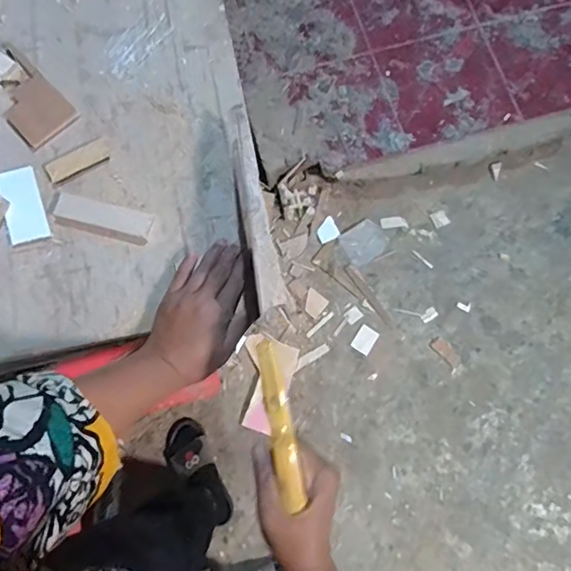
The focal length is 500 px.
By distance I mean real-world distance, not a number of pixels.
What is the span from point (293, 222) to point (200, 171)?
2.278ft

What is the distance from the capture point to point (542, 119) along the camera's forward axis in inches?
47.89

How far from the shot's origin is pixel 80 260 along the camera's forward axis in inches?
21.60

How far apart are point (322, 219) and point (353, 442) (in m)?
0.55

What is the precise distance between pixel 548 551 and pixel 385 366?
0.53 meters

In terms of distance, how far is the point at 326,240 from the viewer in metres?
1.27

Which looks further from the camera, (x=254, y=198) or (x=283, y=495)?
(x=254, y=198)

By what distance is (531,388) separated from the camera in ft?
3.90

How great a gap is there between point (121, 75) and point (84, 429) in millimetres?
435

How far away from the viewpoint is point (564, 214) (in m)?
1.27

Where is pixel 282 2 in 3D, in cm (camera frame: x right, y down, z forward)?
(-0.7, -75.0, 131.7)

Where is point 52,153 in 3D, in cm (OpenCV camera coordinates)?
(-26.8, -15.2, 57.3)

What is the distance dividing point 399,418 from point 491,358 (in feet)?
0.89

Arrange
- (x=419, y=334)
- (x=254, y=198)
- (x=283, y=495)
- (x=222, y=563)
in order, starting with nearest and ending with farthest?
1. (x=283, y=495)
2. (x=254, y=198)
3. (x=222, y=563)
4. (x=419, y=334)

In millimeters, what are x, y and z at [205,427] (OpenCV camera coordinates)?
(-194, 344, 1206)

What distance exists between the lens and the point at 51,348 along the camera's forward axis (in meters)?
0.53

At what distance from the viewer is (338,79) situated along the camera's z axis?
1.26 meters

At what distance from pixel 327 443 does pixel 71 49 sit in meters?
0.94

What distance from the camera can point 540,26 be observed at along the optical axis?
4.178 feet

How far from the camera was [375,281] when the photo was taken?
1261 millimetres

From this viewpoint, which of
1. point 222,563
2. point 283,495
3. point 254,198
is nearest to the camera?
point 283,495

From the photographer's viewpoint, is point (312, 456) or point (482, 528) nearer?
point (312, 456)
